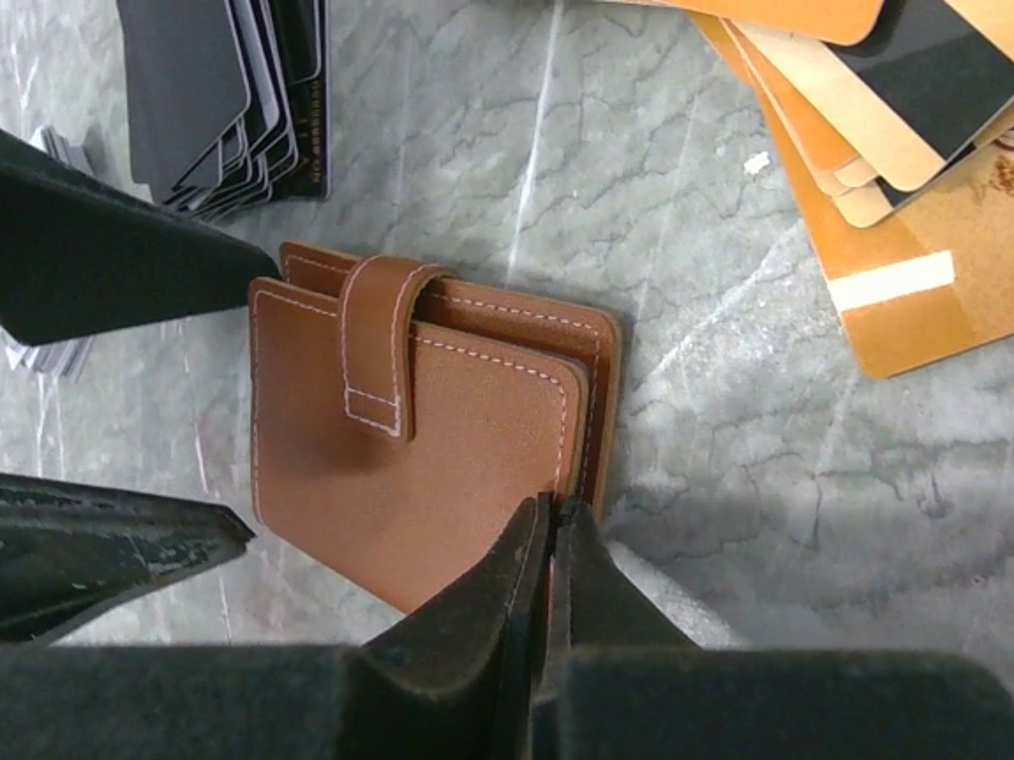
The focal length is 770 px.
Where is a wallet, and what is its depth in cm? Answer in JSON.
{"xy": [436, 380], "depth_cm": 15.6}
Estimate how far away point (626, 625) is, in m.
0.085
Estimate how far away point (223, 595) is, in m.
0.263
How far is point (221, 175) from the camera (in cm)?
19.8
